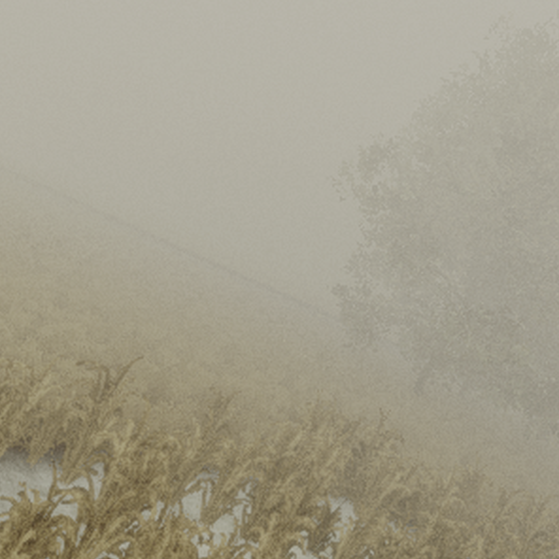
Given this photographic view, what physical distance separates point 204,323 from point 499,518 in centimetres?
1261

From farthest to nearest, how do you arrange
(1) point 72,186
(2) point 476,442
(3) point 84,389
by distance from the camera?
1. (1) point 72,186
2. (2) point 476,442
3. (3) point 84,389

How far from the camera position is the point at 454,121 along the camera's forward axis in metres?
31.1

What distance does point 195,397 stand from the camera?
49.6 ft

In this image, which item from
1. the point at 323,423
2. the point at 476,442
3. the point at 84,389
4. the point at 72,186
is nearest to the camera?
the point at 84,389

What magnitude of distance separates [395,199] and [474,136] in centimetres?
455

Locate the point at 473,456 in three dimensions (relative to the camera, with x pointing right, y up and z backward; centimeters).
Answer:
(646, -579, -2128)

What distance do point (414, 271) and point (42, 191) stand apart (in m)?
24.6

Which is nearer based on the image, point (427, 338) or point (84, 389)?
point (84, 389)

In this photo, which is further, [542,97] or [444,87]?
[444,87]

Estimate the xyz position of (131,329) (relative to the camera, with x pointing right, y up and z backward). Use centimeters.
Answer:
(-421, -133, -1718)

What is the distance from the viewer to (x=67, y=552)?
660 cm

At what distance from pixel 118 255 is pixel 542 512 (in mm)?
19652

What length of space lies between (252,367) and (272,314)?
44.9ft

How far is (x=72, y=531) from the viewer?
610 centimetres

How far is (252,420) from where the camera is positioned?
14249mm

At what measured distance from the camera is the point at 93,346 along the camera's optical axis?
1408cm

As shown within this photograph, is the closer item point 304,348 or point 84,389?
point 84,389

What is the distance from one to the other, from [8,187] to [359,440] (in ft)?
88.3

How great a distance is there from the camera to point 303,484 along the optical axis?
12.1 metres
